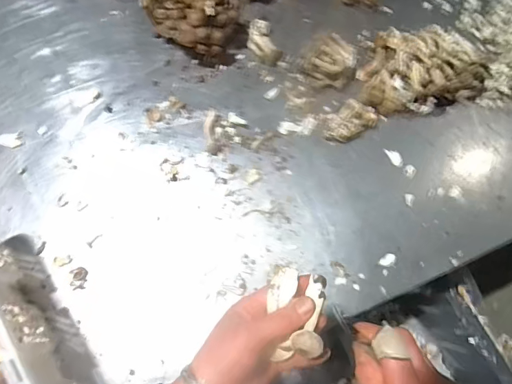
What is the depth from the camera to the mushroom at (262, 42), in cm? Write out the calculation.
Opposite edges: (253, 19), (273, 65)
Real size parallel to the image plane ~ 9.2 cm
Apparent size = sqrt((273 - 253)**2 + (65 - 19)**2) = 50 px
Focal length ~ 400 px
Distance = focal length * real size / apparent size = 400 * 9.2 / 50 = 73.6 cm
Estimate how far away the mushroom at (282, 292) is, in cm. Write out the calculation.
Opposite edges: (285, 267), (273, 312)
Real size parallel to the image plane ~ 4.1 cm
Apparent size = sqrt((285 - 273)**2 + (312 - 267)**2) = 47 px
Distance = focal length * real size / apparent size = 400 * 4.1 / 47 = 34.9 cm
